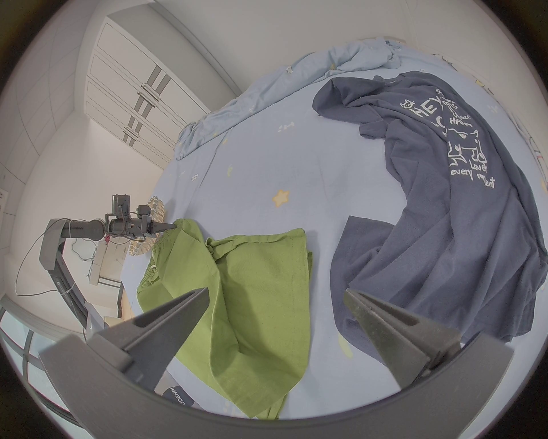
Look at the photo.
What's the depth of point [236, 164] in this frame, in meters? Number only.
0.41

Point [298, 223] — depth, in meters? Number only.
0.22

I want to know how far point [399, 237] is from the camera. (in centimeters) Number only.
13

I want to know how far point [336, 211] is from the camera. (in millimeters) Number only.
202

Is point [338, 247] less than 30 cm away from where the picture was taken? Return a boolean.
true

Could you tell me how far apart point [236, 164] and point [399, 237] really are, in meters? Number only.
0.41

